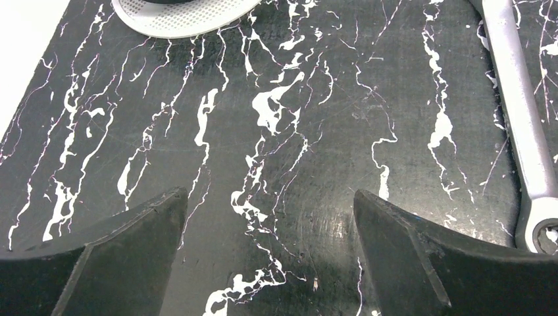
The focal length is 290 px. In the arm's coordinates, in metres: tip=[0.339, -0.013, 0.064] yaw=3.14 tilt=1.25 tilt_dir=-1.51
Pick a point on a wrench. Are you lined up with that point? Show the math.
Wrench: pixel (526, 131)
Going straight down, the gripper lands at: (283, 212)
Gap right in the picture ≈ 0.158 m
Gap up in the picture ≈ 0.043 m
Picture right, in the arm's axes = (cos(yaw), sin(yaw)) = (cos(3.14), sin(3.14)) = (-1.000, 0.002)
Picture up, in the arm's axes = (-sin(yaw), cos(yaw)) = (-0.002, -1.000)
Move = gap right · picture right + gap up · picture up = 0.158 · (-1.000, 0.002) + 0.043 · (-0.002, -1.000) = (-0.158, -0.043) m
Target = tip + move = (0.339, -0.013) + (-0.158, -0.043) = (0.181, -0.056) m
Length of the move = √((-0.158)² + (-0.043)²) = 0.164 m
Lined up (within 0.02 m)? 0.164 ≥ 0.02, so no
